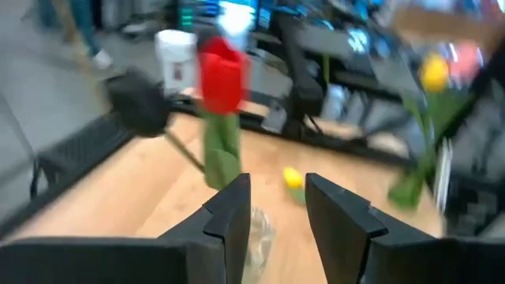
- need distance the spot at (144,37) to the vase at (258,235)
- 481.3 cm
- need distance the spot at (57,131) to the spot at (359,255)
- 249.0 cm
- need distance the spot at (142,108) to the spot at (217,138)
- 5.8 cm
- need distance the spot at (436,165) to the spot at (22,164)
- 221.7 cm
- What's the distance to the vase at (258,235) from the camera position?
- 30.7 cm
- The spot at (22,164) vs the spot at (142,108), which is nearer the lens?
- The spot at (142,108)
